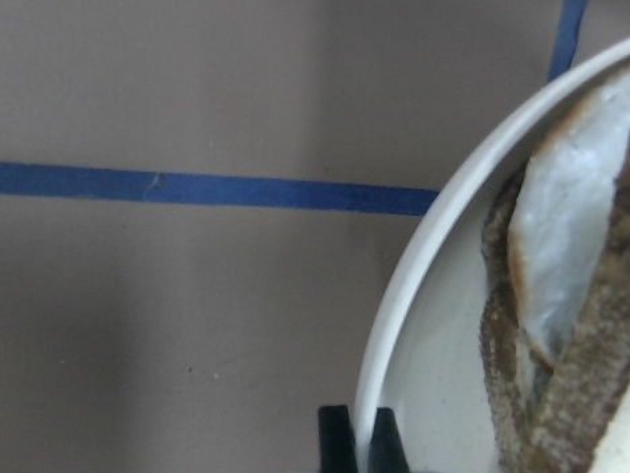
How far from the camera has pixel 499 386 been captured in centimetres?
17.2

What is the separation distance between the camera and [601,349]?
0.15 m

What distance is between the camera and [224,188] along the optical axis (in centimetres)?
20.3

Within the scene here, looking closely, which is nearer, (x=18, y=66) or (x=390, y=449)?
(x=390, y=449)

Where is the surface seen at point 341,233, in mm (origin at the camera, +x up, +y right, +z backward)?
(1, 9, -219)

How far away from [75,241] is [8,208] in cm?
2.2

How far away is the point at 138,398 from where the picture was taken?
0.22m

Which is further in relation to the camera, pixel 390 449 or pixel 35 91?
pixel 35 91

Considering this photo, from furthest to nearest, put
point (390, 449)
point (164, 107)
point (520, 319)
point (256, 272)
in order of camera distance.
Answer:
point (256, 272) → point (164, 107) → point (520, 319) → point (390, 449)

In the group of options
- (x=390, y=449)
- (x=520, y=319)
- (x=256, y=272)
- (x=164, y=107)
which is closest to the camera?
(x=390, y=449)

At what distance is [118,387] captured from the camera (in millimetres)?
213

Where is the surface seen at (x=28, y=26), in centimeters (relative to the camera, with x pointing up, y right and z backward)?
(6.0, -8.2, -17.5)

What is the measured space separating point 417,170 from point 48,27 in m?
0.13

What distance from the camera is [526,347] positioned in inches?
6.31

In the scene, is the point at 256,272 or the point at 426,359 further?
the point at 256,272

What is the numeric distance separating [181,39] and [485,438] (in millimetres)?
155

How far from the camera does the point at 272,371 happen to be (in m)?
0.23

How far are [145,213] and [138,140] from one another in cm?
2.4

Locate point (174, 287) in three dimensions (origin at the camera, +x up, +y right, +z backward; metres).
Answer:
(-0.017, -0.047, -0.208)

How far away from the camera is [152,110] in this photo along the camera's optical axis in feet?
0.63

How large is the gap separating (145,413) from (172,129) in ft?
0.33

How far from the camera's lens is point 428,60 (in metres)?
0.21

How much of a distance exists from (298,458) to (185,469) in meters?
0.04
